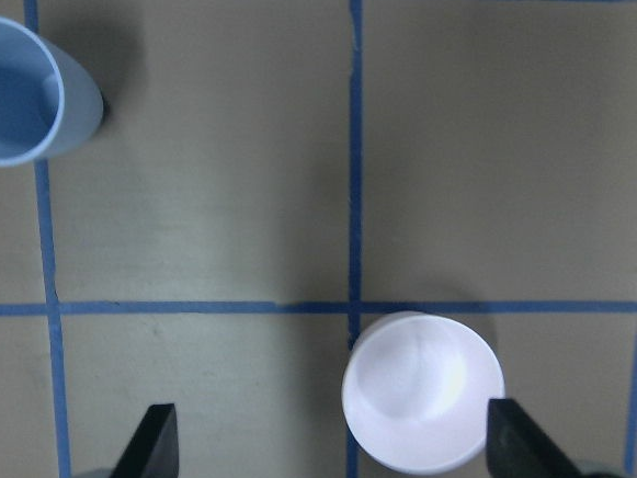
[request] Check the distance from my fingertips to the cup at (16, 102).
[reply] 32.5 centimeters.
